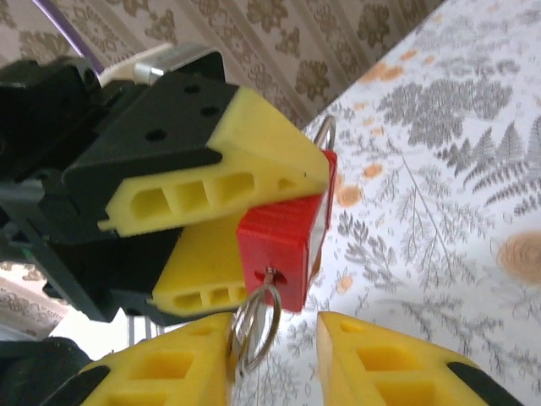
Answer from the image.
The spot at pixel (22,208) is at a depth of 8.4 cm.
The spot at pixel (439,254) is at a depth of 26.3 cm.
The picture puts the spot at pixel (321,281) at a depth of 31.5 cm.
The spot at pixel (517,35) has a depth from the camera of 36.6 cm.
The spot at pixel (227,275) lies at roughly 12.1 cm from the camera.
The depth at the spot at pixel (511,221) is 24.6 cm.
